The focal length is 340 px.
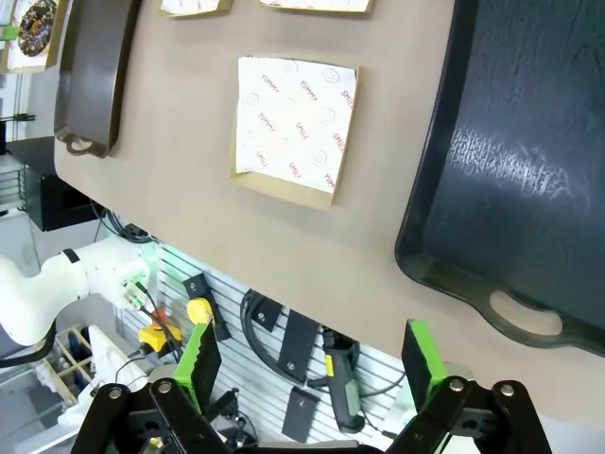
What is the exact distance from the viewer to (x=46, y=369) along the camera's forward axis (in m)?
2.193

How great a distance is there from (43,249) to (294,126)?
373.5cm

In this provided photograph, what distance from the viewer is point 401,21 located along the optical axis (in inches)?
10.85

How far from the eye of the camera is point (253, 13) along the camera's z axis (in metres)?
0.345

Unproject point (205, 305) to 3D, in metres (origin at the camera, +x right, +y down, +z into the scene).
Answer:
(-0.201, 0.143, 0.675)

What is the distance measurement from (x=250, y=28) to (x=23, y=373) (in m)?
3.615

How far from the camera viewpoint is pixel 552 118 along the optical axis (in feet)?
0.750

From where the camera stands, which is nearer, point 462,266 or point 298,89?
point 462,266

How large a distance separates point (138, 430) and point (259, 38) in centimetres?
39.1

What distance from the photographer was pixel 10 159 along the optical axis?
1230 mm

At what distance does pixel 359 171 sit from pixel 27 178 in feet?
5.085

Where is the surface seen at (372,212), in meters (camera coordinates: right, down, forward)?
(0.069, -0.023, 0.338)

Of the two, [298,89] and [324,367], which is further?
[324,367]

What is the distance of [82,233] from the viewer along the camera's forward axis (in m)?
2.258

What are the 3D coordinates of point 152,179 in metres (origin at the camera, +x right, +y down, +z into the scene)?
(-0.232, -0.086, 0.489)

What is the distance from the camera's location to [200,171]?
43.7cm

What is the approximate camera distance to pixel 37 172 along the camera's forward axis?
1104 mm

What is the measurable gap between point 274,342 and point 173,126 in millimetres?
430

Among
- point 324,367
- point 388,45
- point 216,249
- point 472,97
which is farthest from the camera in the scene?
point 324,367

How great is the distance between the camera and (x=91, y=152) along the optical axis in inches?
20.64

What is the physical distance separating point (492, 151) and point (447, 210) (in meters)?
0.068

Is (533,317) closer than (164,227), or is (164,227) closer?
(533,317)

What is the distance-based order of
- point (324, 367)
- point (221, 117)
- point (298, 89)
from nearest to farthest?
point (298, 89), point (221, 117), point (324, 367)
